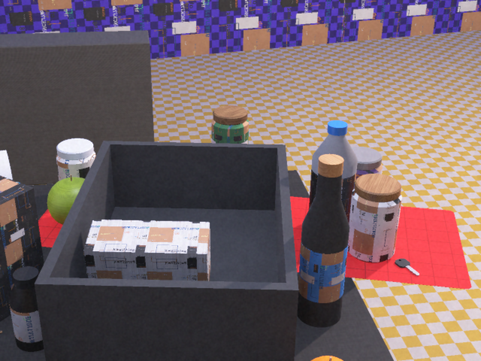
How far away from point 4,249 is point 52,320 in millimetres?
135

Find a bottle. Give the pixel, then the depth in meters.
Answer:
[25, 310], 0.833 meters

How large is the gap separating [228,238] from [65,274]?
1.004ft

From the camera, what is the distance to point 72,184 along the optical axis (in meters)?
1.099

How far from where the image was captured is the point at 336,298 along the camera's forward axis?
898mm

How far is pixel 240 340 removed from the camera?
0.818 meters

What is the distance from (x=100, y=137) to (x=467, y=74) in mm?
2254

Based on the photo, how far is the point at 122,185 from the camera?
1.165 m

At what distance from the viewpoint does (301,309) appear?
0.918 metres

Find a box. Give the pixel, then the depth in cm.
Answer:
[148,250], 90.1 cm

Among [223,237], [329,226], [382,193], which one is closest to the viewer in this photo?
[329,226]

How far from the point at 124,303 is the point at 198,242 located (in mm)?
153

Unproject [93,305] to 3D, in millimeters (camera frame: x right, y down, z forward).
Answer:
(-169, 144, 799)

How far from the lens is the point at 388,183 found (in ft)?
3.350

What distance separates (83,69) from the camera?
2464 millimetres

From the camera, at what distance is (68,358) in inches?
32.93

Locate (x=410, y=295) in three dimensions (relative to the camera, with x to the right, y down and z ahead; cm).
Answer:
(50.3, 34.1, 204.9)

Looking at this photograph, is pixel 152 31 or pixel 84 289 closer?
pixel 84 289

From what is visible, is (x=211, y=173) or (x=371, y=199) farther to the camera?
(x=211, y=173)
